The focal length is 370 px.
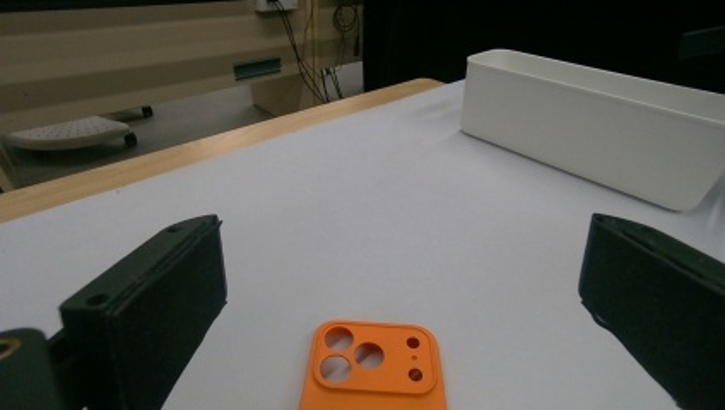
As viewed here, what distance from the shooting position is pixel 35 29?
3.346 ft

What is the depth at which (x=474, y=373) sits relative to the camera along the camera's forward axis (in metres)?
0.218

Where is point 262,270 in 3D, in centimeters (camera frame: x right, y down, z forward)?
(-7.5, 4.9, 27.8)

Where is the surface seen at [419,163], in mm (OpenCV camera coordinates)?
(65, -48, 425)

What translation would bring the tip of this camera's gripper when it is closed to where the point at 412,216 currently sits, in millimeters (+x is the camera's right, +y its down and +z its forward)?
(37, 3, 228)

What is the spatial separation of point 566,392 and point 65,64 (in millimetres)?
1438

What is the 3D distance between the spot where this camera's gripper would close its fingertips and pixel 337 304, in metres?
0.157

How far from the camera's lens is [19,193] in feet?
1.229

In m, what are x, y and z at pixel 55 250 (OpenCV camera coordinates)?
(-0.240, 0.035, 0.287)

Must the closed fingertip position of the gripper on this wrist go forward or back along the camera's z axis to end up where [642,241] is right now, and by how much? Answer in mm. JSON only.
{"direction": "back", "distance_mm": 42}

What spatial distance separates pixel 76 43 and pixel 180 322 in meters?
1.398

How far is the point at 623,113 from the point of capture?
0.349m

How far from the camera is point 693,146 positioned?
1.058 feet

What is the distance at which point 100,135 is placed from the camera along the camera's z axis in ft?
5.144

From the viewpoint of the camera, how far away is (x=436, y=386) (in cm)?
19.8

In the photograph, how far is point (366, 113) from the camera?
0.542 m

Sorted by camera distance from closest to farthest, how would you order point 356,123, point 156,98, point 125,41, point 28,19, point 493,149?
point 493,149
point 356,123
point 28,19
point 125,41
point 156,98

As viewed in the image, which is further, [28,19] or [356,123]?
[28,19]

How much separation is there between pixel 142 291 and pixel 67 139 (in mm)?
1873

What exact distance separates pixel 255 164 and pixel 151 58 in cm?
112.0

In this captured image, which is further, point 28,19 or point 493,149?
point 28,19

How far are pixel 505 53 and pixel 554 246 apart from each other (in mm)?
301

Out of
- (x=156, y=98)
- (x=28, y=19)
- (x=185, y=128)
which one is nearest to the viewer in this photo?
(x=28, y=19)

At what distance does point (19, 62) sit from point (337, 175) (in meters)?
1.182

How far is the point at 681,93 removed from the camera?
0.397 m

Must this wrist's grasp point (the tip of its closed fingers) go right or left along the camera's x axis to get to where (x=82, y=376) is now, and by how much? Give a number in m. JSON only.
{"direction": "left", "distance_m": 0.052}

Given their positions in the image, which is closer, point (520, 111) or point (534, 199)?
point (534, 199)
